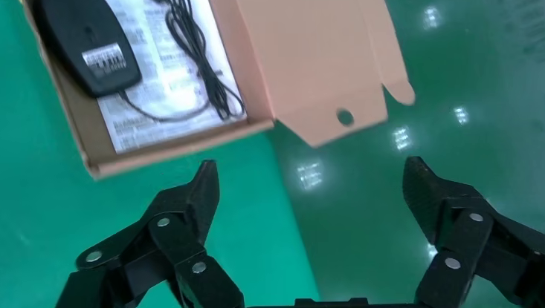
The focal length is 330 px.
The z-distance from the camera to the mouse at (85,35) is 11.7 inches.
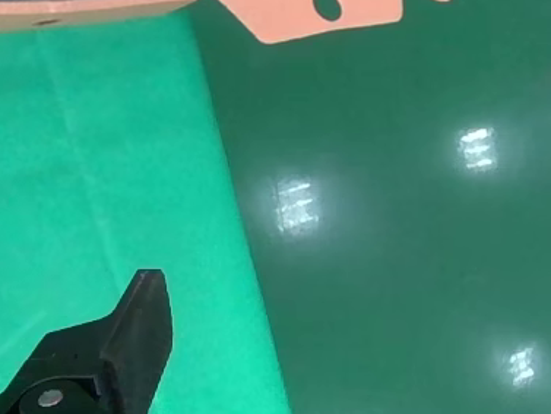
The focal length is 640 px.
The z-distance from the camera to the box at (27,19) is 14.9 inches.
